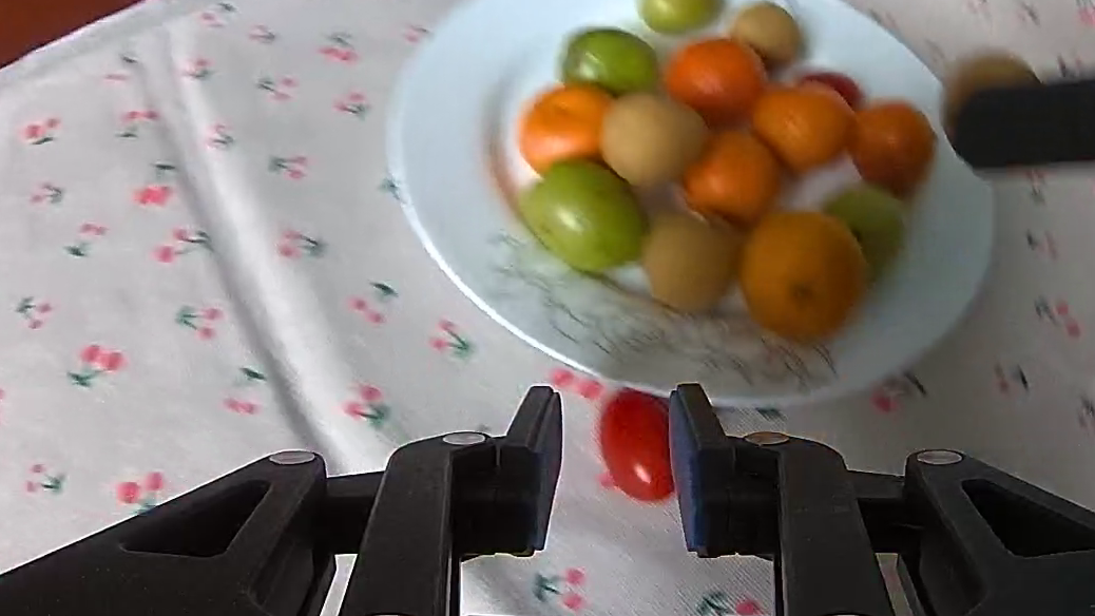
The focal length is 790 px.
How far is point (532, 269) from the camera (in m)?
0.217
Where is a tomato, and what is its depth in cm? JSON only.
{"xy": [632, 421], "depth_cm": 19.2}
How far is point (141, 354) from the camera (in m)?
0.193
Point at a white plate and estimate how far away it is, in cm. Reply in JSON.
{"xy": [462, 93], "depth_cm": 26.0}
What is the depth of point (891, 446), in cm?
20.5
